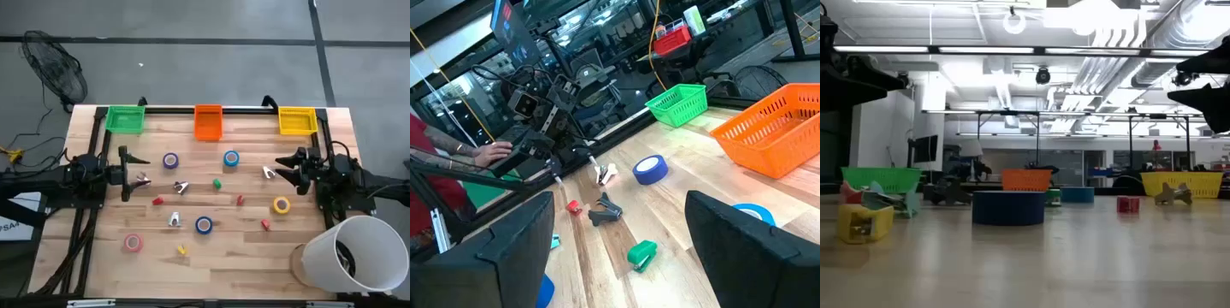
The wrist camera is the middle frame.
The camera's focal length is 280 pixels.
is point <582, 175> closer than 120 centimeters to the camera yep
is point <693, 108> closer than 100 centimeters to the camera yep
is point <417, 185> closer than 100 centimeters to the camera yep
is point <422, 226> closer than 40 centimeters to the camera nope
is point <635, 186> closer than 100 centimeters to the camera yep
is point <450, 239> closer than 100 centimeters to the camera yep
